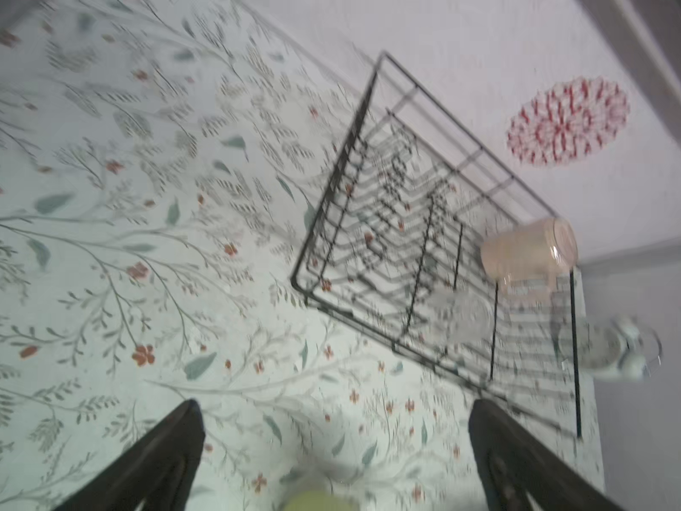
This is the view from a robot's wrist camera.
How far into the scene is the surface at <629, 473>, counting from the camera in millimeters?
615 millimeters.

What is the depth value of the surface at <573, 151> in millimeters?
543 millimeters.

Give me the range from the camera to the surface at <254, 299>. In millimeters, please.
333 millimeters.

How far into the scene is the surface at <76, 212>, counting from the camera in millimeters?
271 millimeters.

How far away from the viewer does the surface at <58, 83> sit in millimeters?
289 millimeters.

